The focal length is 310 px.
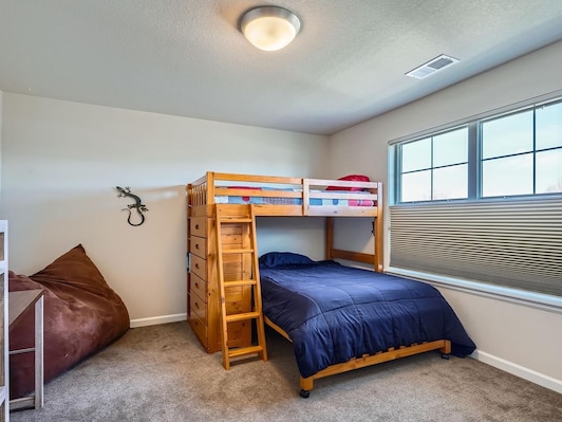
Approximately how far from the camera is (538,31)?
7.00 ft

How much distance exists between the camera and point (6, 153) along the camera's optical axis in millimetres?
3087

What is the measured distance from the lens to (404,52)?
2.37 m

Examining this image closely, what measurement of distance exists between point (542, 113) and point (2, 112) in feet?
15.9

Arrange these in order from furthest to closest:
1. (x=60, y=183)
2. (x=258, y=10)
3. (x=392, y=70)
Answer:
(x=60, y=183) → (x=392, y=70) → (x=258, y=10)

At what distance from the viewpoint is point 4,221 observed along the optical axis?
1.28 meters

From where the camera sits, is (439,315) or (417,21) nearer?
(417,21)

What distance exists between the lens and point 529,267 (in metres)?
2.43

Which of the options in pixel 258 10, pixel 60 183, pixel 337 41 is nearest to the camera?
pixel 258 10

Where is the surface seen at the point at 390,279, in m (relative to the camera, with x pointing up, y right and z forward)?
(-0.66, 1.05, 3.01)

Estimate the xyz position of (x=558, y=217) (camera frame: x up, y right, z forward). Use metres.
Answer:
(-0.05, 1.99, 2.28)

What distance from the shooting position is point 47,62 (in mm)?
2490

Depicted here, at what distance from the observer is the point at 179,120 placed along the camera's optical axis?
3793 mm

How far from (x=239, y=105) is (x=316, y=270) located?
6.76 ft

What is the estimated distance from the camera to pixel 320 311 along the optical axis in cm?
229

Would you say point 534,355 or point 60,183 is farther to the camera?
point 60,183

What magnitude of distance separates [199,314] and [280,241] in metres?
1.54

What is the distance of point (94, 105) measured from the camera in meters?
3.40

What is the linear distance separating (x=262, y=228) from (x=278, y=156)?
106cm

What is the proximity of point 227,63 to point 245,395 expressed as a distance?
249 centimetres

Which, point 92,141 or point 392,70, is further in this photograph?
point 92,141

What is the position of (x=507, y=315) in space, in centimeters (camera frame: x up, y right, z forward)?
(-84, 182, 254)

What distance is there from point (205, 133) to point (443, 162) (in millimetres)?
2743
